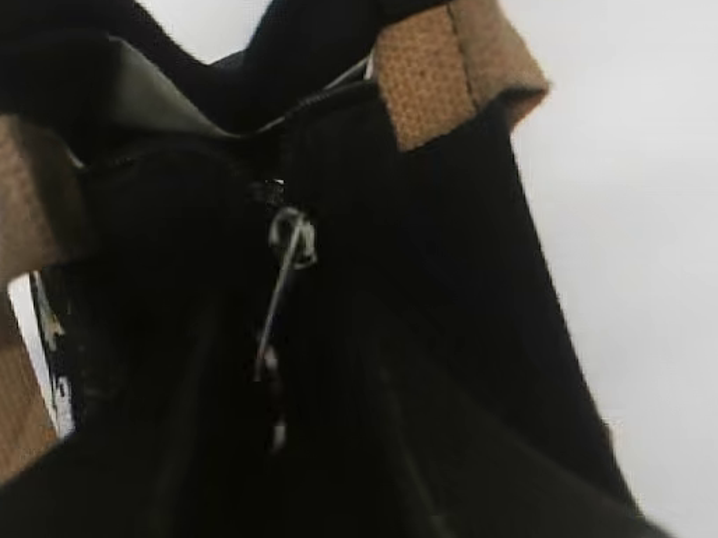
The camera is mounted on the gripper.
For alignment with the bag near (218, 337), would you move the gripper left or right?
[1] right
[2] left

2

